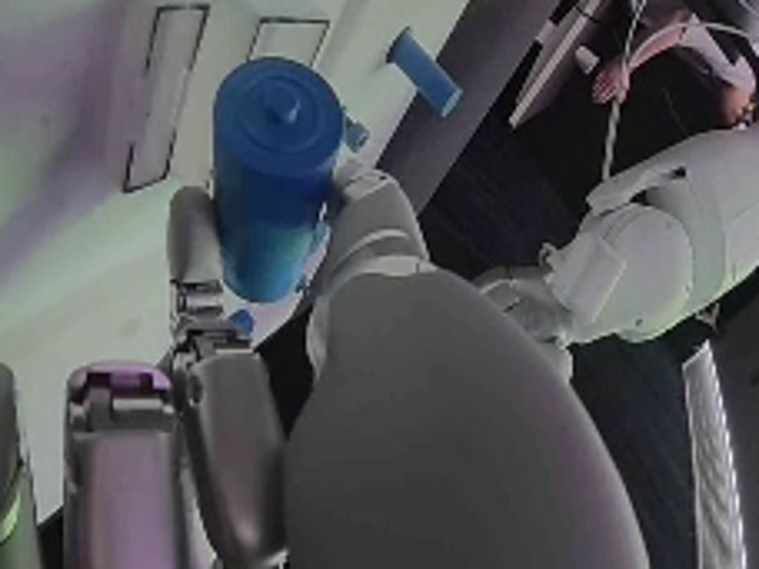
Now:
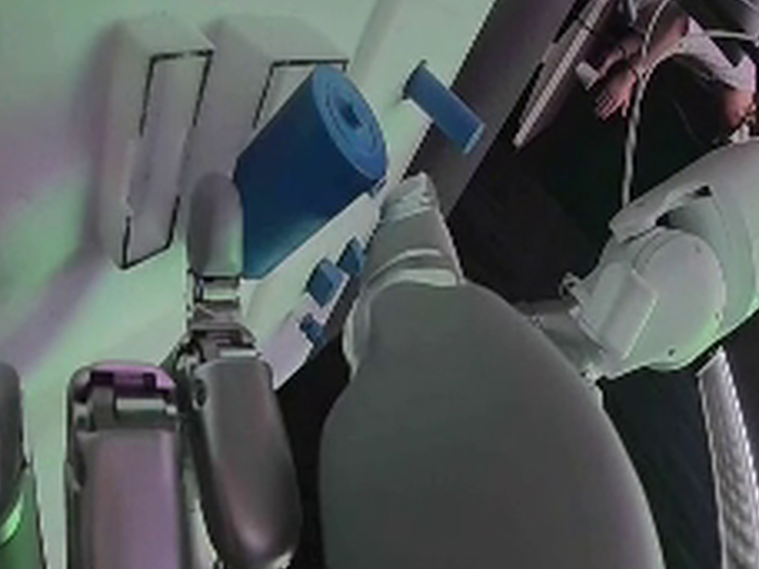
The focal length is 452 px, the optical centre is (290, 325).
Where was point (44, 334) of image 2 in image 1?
[59, 248]
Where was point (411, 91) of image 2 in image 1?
[394, 56]
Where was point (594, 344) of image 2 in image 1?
[564, 309]
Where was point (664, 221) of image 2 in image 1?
[639, 198]
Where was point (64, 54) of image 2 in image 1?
[86, 2]
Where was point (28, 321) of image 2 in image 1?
[39, 234]
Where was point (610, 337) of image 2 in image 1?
[578, 302]
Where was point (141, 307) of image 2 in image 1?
[137, 234]
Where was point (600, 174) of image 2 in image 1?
[593, 159]
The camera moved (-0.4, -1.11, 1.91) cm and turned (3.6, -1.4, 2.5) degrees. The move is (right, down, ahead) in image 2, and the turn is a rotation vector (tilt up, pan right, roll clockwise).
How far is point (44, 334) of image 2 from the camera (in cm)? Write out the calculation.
Same point in image 1: (59, 248)
Lens distortion: too large to triangulate
Depth by eye ≈ 12.9 cm
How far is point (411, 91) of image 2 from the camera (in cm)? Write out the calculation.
Same point in image 1: (394, 56)
Lens distortion: too large to triangulate
Depth by eye ≈ 21.3 cm
